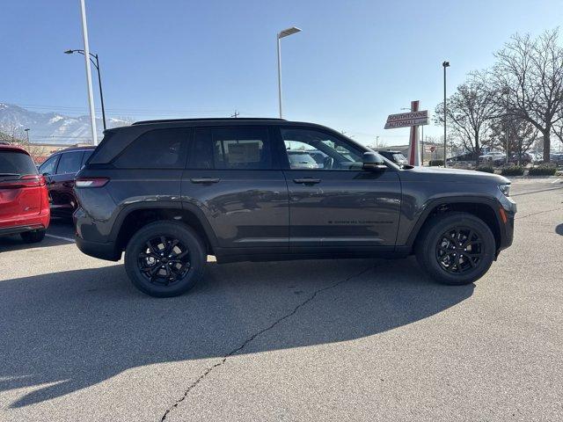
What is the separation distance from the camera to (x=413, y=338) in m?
3.42

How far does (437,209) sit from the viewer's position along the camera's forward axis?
465 cm

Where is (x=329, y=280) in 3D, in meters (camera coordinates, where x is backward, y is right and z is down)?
(-4.95, 0.58, 0.85)

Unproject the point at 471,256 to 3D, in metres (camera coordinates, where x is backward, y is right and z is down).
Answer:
(-4.60, 2.15, 0.51)

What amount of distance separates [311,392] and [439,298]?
7.14 feet

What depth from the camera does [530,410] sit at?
2.45 metres

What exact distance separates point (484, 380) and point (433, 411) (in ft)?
1.85

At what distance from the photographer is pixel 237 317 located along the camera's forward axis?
393 centimetres

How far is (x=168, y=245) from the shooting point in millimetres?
4465

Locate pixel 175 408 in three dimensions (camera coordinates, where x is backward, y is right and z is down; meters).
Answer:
(-2.57, -0.67, 1.25)

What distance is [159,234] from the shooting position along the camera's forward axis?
4387 millimetres

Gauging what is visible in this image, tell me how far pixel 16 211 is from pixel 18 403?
16.2 feet

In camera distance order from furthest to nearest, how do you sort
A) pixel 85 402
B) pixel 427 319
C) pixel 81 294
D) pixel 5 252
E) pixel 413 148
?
pixel 413 148
pixel 5 252
pixel 81 294
pixel 427 319
pixel 85 402

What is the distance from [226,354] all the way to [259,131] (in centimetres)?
240

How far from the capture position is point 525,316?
3793 millimetres

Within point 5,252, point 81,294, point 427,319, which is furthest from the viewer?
point 5,252

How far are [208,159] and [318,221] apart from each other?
136 centimetres

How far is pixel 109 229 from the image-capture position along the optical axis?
14.3 ft

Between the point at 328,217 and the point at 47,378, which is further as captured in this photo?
the point at 328,217

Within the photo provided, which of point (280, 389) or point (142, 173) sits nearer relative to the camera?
point (280, 389)

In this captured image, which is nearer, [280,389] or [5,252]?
[280,389]

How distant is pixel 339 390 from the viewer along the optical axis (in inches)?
107

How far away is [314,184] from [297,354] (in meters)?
1.84
